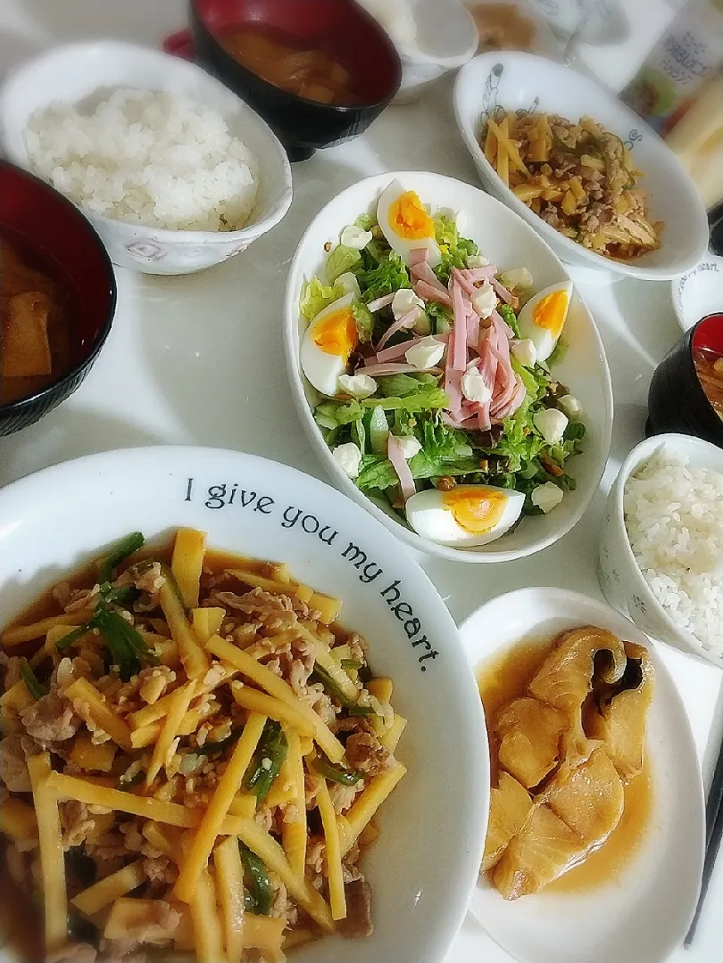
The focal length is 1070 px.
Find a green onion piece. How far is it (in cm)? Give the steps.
Position in the image: (267, 760)
Edge pixels: (256, 798), (278, 722)
Span in pixels = sqrt((278 - 256)^2 + (798 - 722)^2) = 79 px
True span ≈ 3.0 cm
Distance = focal length * true span / span in pixels = 1070 * 3.0 / 79 = 40.6 cm
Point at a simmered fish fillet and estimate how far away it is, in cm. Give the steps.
Position in the image: (577, 680)
Edge pixels: (567, 761), (592, 626)
Span in pixels = sqrt((592 - 567)^2 + (761 - 626)^2) = 137 px
True span ≈ 6.5 cm
Distance = focal length * true span / span in pixels = 1070 * 6.5 / 137 = 50.8 cm
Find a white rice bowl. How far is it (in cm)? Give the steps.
Position in the image: (146, 160)
Edge pixels: (25, 133), (256, 187)
Span in pixels = sqrt((256 - 25)^2 + (187 - 133)^2) = 237 px
True span ≈ 11.4 cm
Distance = focal length * true span / span in pixels = 1070 * 11.4 / 237 = 51.5 cm
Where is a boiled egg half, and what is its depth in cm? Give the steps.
Position in the image: (464, 514)
Edge pixels: (407, 518), (521, 509)
Span in pixels = sqrt((521 - 407)^2 + (518 - 509)^2) = 114 px
True span ≈ 5.5 cm
Distance = focal length * true span / span in pixels = 1070 * 5.5 / 114 = 51.6 cm
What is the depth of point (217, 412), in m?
0.521
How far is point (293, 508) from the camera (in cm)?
44.9
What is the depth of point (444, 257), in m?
0.585
